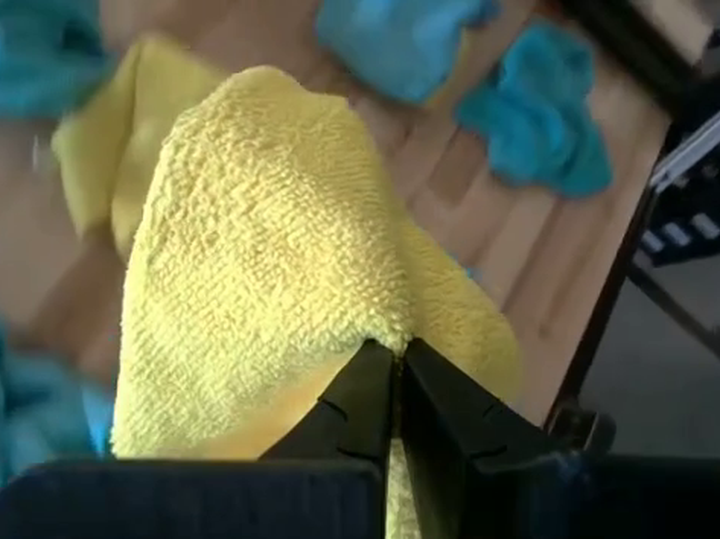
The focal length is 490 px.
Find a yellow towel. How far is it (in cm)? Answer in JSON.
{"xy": [107, 142], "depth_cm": 34.2}
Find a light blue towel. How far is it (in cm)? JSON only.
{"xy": [11, 55], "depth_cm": 28.1}
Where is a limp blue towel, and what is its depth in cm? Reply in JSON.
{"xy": [522, 108], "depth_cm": 48.5}
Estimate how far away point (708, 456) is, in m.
1.789
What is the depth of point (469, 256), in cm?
46.6
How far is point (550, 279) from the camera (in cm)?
49.7
